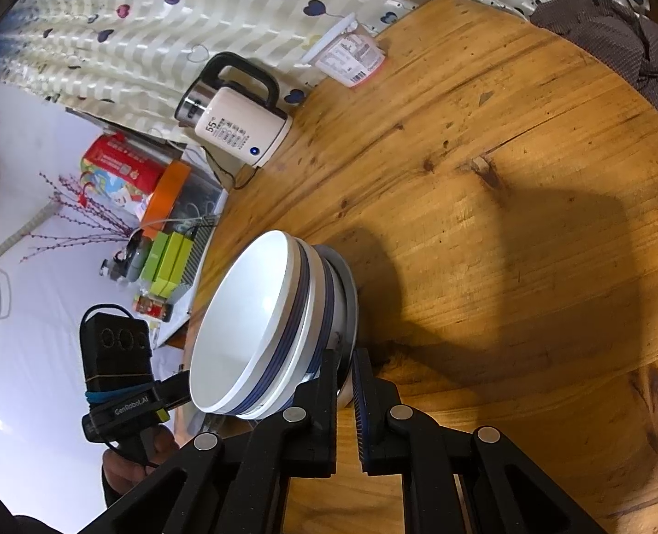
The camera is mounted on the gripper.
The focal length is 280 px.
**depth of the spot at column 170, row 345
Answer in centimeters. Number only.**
120.2

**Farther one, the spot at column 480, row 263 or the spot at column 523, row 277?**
spot at column 480, row 263

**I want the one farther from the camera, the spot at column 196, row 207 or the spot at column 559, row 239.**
spot at column 196, row 207

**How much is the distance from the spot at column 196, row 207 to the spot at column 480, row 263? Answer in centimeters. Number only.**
90.7

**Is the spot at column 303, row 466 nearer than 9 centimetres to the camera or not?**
Yep

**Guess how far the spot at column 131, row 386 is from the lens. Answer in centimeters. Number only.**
19.5

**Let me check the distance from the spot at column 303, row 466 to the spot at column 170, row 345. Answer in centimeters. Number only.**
141.9

